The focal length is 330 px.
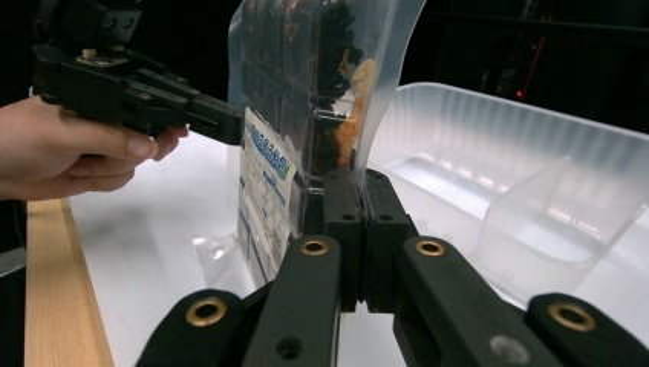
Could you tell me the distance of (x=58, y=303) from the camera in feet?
0.77

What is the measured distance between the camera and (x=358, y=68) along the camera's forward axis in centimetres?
9.8

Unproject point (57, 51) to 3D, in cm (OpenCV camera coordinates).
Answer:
(-16.2, -8.1, 20.1)

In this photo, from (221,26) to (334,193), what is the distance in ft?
3.76

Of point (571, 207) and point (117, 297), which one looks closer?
point (117, 297)

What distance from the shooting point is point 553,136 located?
0.30 m

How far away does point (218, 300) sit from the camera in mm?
61

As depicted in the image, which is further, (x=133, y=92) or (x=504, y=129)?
(x=504, y=129)

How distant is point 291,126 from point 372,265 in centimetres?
7.0

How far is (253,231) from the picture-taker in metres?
0.22

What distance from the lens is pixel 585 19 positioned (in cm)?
140.6

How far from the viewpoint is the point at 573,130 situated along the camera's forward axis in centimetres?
28.2

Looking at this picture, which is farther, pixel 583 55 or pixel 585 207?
pixel 583 55

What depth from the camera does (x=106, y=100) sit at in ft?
0.64

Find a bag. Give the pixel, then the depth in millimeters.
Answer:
(306, 75), 103 millimeters

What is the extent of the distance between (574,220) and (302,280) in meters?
0.33

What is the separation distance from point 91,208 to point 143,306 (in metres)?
0.16

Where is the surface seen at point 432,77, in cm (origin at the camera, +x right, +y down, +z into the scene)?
(47.5, -46.7, 144.1)
